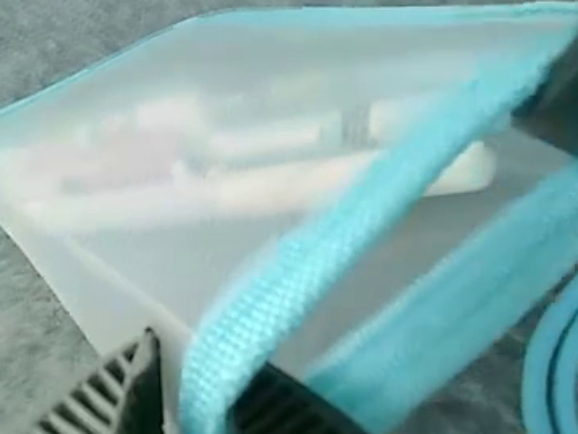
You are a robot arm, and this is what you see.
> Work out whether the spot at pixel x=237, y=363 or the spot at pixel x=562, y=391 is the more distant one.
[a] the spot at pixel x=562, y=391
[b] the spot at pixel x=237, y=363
a
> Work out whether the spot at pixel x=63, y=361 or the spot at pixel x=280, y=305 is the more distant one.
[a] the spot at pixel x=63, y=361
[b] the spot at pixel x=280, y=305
a
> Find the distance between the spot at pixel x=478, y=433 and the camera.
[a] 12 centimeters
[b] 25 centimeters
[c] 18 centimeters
c
